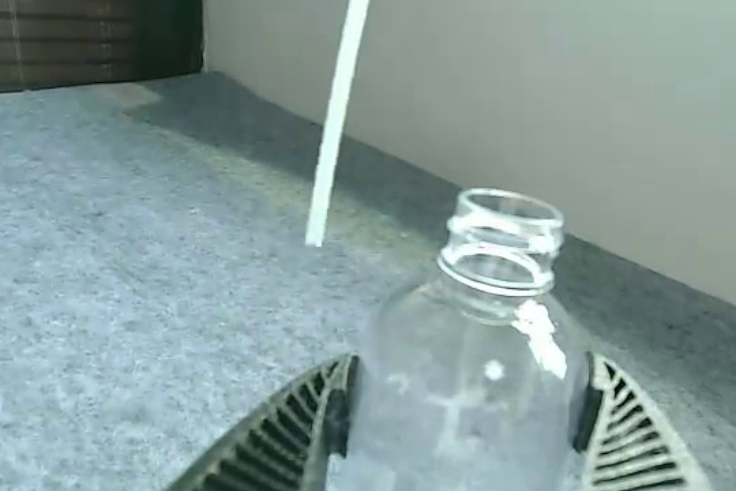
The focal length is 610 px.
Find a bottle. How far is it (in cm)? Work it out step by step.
Pixel: (470, 385)
Edges: (357, 374), (577, 414)
Apparent span = √((577 - 357)² + (414 - 374)²) = 224 px
Physical span ≈ 4.2 cm
Depth = focal length × physical span / apparent span = 610 × 4.2 / 224 = 11.4 cm
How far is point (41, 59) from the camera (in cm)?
58.1
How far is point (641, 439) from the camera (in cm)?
10.1
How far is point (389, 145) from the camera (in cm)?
59.2
